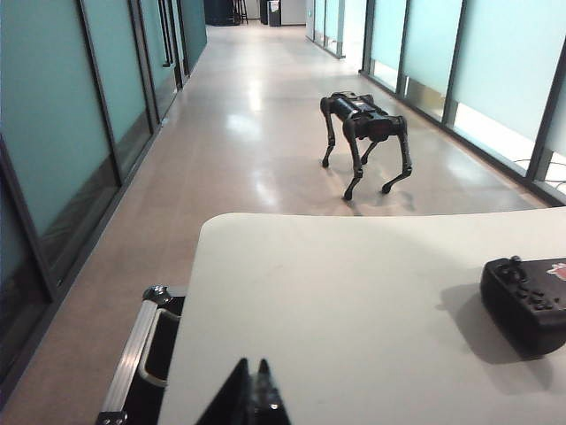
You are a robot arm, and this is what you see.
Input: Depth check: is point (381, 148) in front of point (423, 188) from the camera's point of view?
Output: no
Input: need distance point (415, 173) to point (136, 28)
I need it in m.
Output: It comes to 2.03 metres.
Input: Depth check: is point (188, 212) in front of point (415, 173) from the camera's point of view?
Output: yes
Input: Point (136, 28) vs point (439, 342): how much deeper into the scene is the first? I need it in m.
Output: Close to 2.27 metres.
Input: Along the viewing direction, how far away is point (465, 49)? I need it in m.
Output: The depth is 2.76 metres.
